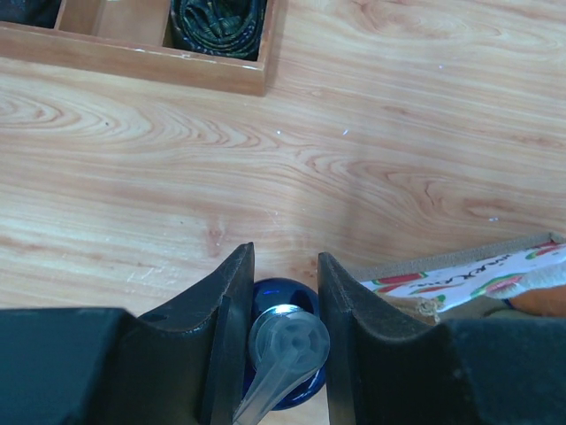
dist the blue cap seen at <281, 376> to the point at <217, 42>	26.3 cm
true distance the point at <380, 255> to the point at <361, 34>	22.5 cm
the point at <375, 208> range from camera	32.4 cm
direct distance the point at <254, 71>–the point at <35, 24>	18.6 cm
